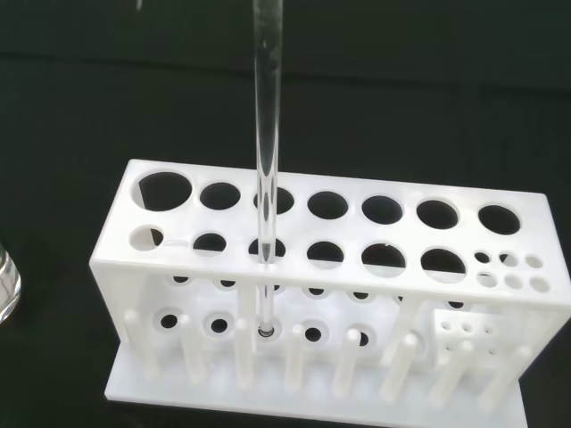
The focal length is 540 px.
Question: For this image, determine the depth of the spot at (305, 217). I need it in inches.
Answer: approximately 10.9 inches

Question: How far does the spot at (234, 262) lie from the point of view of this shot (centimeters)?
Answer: approximately 25.7 centimeters

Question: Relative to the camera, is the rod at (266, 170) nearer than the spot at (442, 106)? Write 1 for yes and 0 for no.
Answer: 1

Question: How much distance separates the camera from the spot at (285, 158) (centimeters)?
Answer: approximately 42.9 centimeters

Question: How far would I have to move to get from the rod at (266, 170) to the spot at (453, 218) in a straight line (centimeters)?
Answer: approximately 13.0 centimeters

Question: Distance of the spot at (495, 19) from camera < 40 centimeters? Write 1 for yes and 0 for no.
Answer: 0

